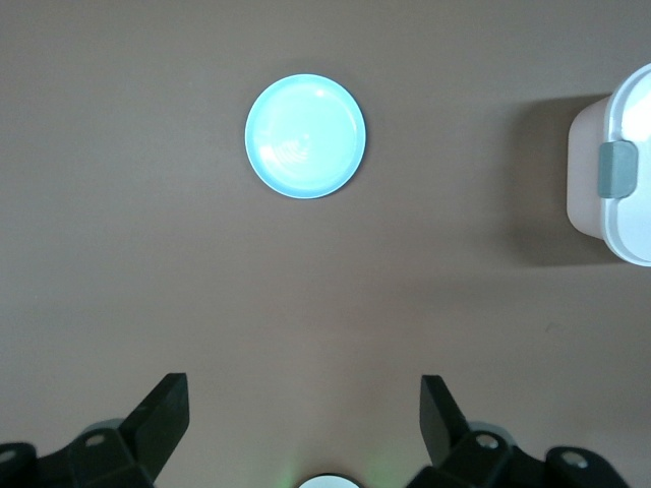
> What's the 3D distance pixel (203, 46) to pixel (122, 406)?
63.7 centimeters
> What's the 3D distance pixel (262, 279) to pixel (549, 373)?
50.8 centimeters
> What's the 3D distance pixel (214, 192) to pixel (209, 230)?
6.3 centimeters
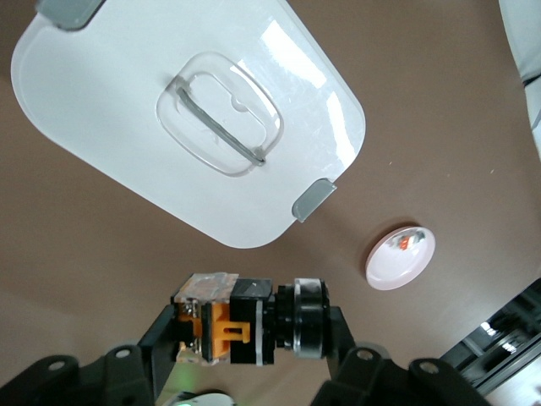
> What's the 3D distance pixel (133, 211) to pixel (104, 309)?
21.2 centimeters
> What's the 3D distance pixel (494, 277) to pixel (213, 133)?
103.3 centimeters
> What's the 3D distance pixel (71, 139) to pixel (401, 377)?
31.8 centimeters
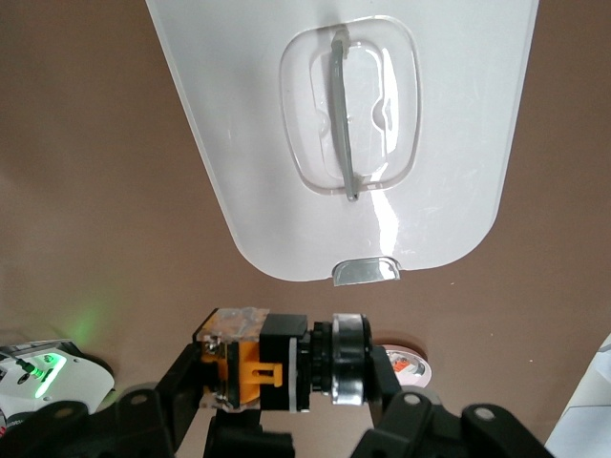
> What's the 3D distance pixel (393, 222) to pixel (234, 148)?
14.8 centimeters
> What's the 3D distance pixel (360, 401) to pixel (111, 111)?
42.6 centimeters
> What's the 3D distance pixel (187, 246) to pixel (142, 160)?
14.4 centimeters
